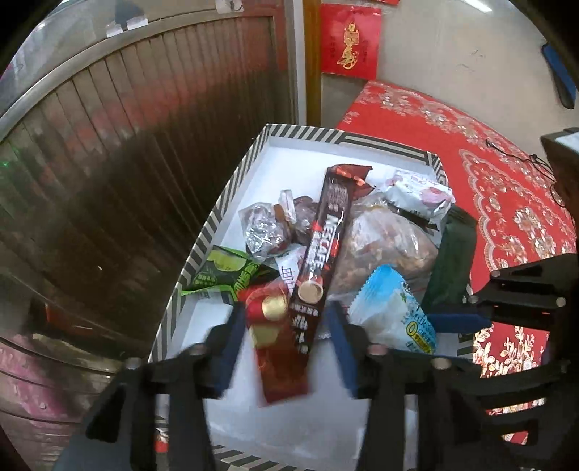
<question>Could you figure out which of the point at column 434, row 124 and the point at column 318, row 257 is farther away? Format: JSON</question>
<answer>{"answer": "point at column 434, row 124"}</answer>
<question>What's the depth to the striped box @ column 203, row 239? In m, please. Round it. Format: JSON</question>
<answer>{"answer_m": 0.17}</answer>
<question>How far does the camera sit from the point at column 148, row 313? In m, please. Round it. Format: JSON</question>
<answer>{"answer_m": 0.31}</answer>
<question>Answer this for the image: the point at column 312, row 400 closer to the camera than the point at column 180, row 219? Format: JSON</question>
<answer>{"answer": true}</answer>
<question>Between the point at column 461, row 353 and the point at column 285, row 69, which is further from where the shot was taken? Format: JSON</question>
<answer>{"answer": "point at column 285, row 69"}</answer>
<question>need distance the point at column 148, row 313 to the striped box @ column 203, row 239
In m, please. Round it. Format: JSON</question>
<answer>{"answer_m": 0.24}</answer>
